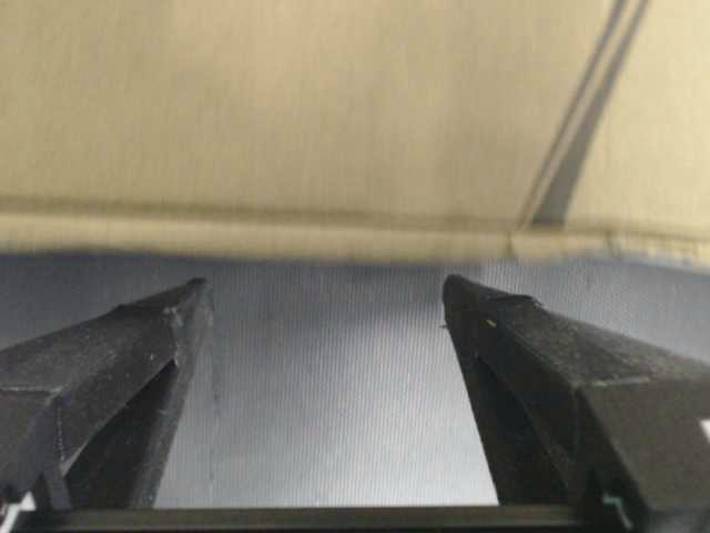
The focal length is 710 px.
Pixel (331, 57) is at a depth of 151 mm.
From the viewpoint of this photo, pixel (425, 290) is 171 mm away.
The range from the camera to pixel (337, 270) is 170 mm.
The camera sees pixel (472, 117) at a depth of 152 mm.
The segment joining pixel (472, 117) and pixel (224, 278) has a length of 69 mm.
